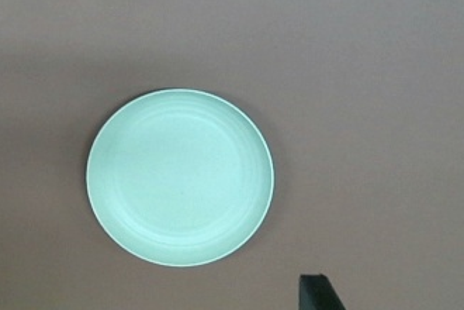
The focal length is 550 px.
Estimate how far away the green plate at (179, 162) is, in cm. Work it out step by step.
Actual size ≈ 22.2 cm
Opposite edges: (87, 177), (273, 177)
Size in pixels = 273 − 87 = 186 px
Depth = focal length × actual size ÷ size in pixels = 550 × 22.2 ÷ 186 = 65.6 cm
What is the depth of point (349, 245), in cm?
67.8
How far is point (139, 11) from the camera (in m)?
0.631
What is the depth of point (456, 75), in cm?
63.0
